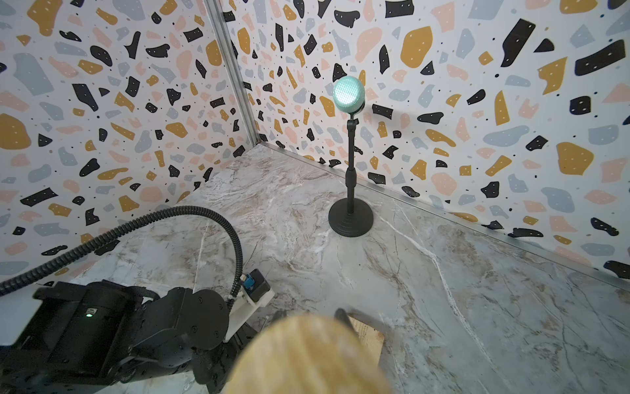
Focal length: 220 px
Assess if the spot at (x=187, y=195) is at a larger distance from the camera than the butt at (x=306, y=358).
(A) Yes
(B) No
(A)
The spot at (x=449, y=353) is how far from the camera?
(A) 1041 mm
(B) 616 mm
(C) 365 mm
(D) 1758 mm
(C)
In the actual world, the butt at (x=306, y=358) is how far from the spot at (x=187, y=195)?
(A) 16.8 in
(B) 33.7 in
(B)
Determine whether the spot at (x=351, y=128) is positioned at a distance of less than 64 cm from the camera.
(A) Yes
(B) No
(A)
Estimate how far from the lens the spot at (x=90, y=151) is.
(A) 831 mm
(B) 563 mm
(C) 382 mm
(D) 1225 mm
(B)
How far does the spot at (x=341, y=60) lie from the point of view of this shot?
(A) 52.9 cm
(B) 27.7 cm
(A)
